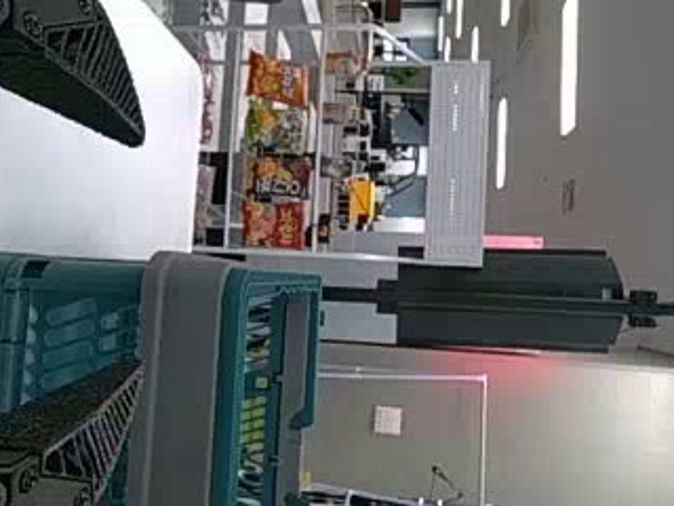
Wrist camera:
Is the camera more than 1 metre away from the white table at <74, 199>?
no

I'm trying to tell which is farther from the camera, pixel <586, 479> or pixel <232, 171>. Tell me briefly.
Pixel <586, 479> is further away.

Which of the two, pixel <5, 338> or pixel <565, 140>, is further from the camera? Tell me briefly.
Pixel <565, 140> is the farther one.

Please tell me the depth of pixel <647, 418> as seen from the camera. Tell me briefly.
Roughly 2.09 metres.

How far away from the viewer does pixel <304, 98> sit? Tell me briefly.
About 1.63 metres from the camera.

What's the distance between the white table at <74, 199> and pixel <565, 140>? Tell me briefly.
Close to 4.45 metres.

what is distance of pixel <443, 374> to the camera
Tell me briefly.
That's 2.22 metres.

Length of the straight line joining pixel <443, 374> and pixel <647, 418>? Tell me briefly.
I get 0.92 metres.

